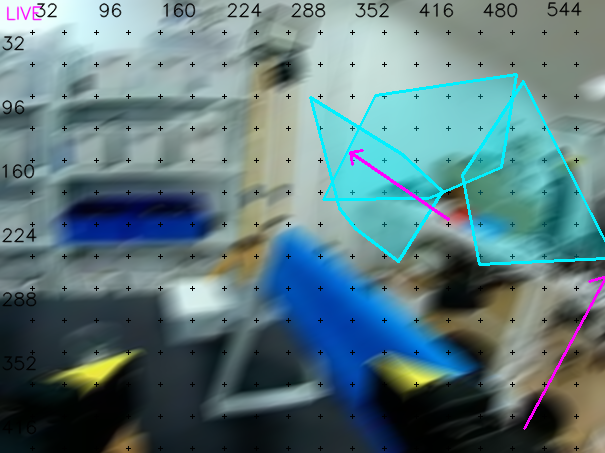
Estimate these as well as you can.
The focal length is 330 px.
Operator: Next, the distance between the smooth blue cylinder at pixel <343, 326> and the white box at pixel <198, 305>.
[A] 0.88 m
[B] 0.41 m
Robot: [B]
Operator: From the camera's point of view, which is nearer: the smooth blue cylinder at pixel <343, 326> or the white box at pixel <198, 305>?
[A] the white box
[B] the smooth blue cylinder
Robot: [B]
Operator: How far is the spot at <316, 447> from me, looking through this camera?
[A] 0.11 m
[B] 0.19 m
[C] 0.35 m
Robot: [C]
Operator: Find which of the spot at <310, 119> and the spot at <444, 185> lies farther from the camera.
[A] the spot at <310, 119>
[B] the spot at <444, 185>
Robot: [B]
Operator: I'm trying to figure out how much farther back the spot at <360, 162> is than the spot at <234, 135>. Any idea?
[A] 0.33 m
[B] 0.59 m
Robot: [B]
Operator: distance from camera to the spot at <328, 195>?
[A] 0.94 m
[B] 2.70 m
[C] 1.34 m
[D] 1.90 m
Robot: [B]
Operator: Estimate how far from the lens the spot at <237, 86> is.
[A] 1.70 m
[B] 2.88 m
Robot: [A]
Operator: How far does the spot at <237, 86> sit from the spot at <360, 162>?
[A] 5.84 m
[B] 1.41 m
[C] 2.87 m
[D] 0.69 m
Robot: [B]
